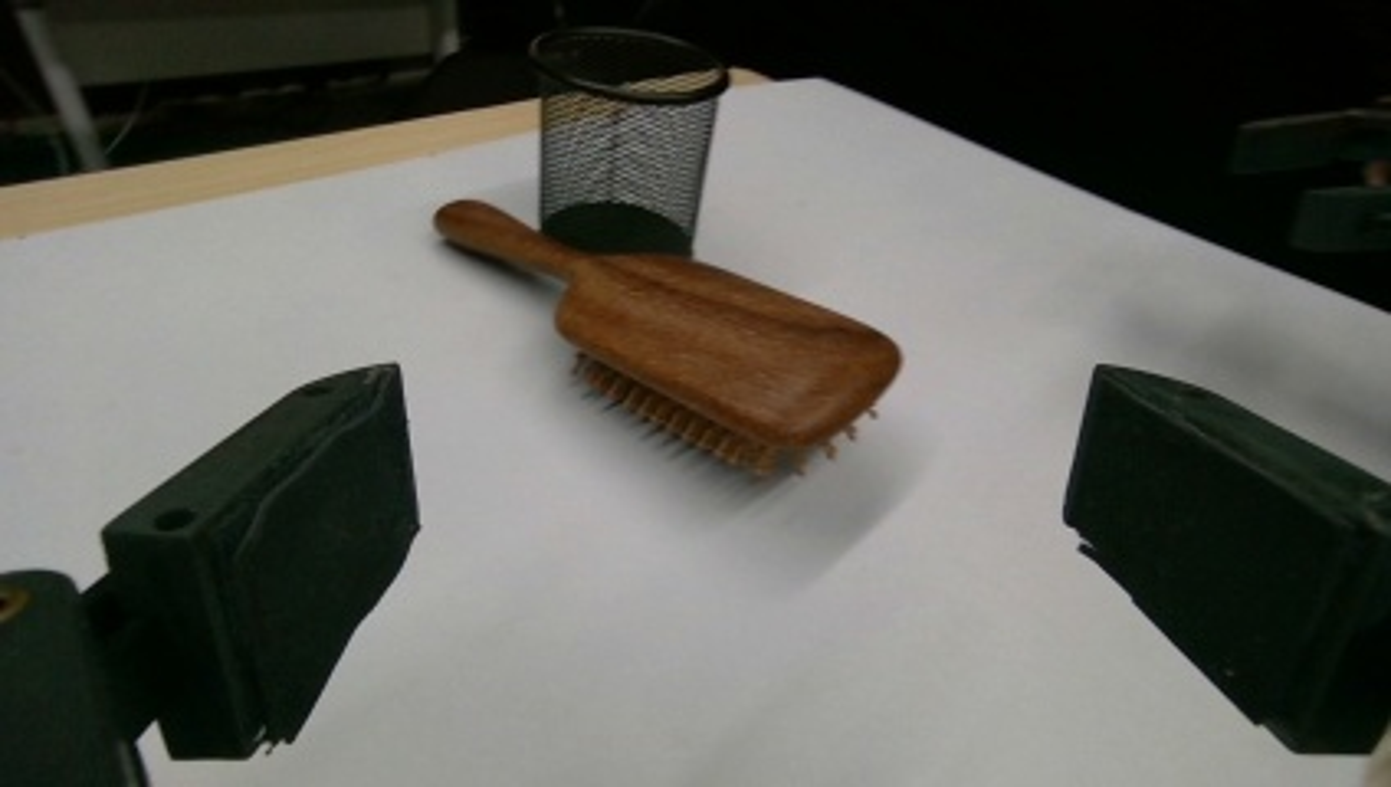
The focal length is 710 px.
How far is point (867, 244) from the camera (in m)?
0.430
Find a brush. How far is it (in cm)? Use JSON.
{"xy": [736, 365], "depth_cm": 25.2}
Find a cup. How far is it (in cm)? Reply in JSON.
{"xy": [631, 63], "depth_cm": 35.1}
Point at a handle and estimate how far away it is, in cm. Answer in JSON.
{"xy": [477, 224], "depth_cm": 33.9}
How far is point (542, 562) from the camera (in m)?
0.232
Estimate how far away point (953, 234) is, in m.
0.457
